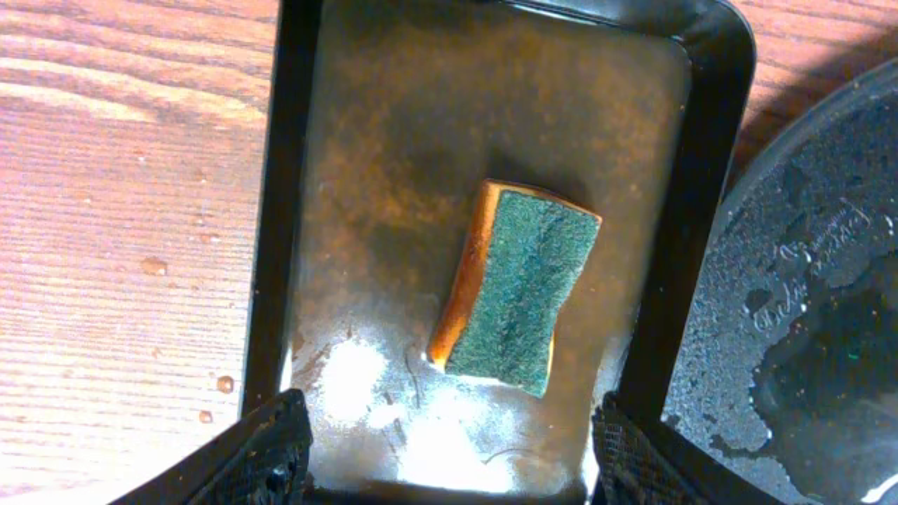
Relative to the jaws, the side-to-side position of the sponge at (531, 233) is three centimetres to the right.
